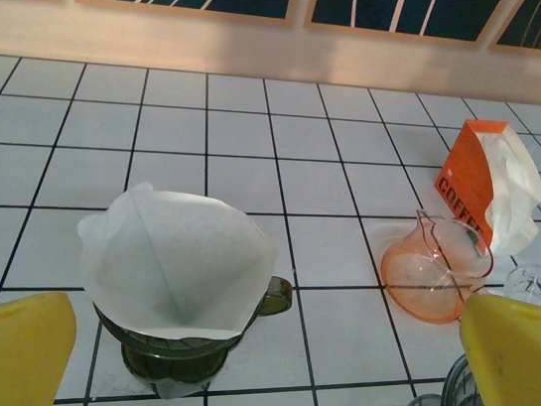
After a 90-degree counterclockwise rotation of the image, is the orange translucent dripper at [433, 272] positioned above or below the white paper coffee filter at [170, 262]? above
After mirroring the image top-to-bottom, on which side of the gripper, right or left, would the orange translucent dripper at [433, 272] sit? right
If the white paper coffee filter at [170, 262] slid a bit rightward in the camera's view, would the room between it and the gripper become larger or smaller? smaller
